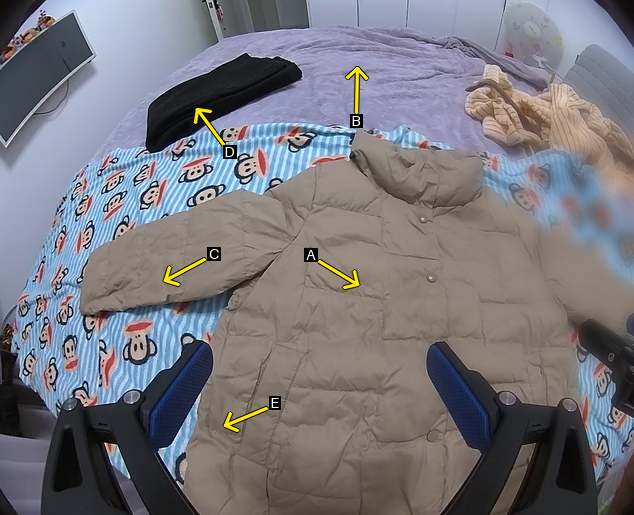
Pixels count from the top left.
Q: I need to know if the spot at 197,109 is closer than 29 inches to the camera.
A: Yep
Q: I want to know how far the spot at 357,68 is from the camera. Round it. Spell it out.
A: Twenty-five inches
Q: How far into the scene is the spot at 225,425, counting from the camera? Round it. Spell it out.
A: Nine inches
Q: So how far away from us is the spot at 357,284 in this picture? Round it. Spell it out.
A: Thirteen inches
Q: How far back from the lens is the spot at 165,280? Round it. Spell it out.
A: Thirteen inches
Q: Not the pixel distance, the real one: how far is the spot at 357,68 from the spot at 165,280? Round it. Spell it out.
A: Thirty-one inches
